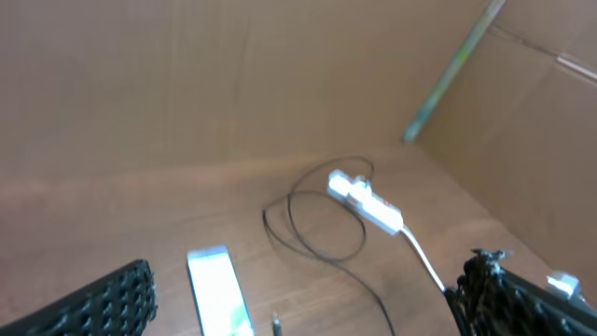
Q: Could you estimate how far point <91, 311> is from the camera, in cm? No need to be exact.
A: I'd say 7 cm.
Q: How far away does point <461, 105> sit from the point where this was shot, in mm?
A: Approximately 1002 mm.
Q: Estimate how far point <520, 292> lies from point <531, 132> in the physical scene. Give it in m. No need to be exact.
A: That's roughly 0.99 m.
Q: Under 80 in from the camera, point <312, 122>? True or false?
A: true
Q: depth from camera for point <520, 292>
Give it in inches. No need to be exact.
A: Estimated at 3 in.
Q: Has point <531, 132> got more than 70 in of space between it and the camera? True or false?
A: false
